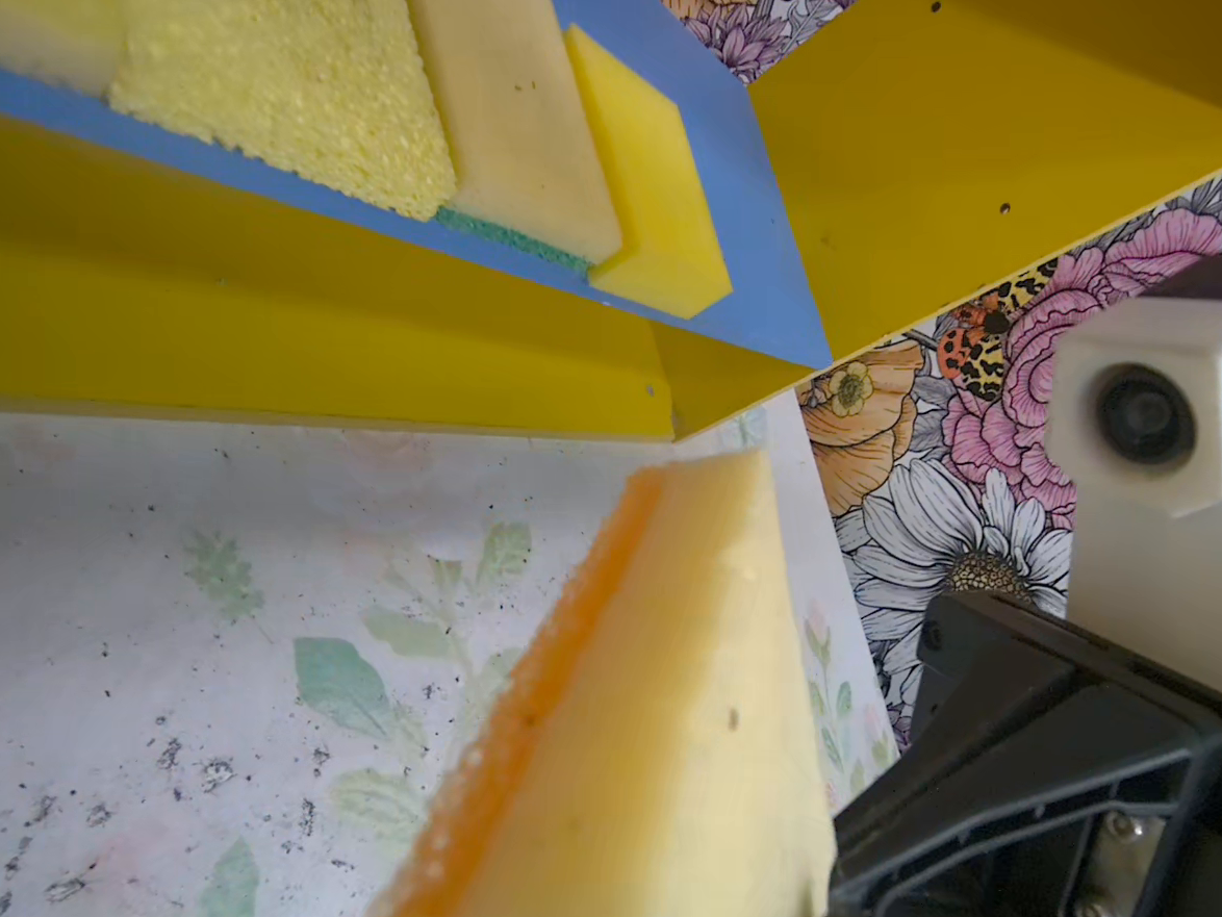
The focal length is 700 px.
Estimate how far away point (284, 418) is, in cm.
29.7
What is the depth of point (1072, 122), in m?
0.401
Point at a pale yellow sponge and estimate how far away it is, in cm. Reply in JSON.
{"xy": [270, 60], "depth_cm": 15.3}
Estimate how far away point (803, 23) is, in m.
0.657
